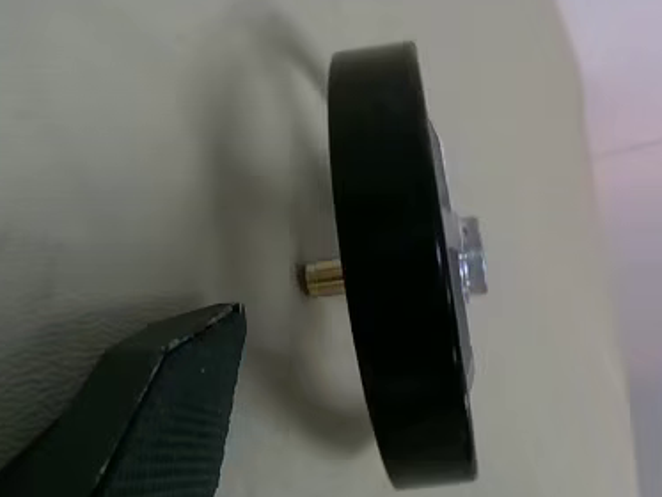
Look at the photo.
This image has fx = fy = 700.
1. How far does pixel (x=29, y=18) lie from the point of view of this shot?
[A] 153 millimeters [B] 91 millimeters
[B]
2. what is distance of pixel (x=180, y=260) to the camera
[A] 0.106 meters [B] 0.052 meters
[A]
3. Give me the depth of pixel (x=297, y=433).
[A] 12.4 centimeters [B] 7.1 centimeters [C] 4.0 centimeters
[A]
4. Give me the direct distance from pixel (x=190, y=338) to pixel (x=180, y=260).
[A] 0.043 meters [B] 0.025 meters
[B]
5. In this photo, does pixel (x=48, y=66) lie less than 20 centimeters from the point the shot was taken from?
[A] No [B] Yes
[B]
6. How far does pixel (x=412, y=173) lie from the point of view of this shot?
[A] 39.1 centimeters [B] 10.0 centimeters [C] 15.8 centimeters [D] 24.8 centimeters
[B]
